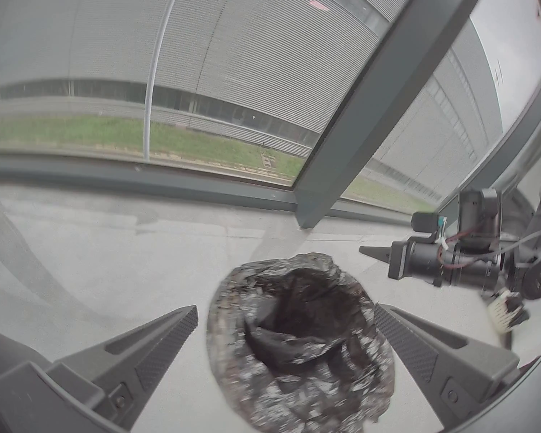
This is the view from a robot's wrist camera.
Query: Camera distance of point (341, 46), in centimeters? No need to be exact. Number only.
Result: 37
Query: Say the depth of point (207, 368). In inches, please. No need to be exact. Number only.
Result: 12
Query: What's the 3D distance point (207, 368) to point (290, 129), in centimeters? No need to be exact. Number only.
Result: 65
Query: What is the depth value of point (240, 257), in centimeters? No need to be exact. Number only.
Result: 50
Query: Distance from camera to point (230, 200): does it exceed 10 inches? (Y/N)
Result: Y
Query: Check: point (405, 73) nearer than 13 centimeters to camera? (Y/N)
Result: N
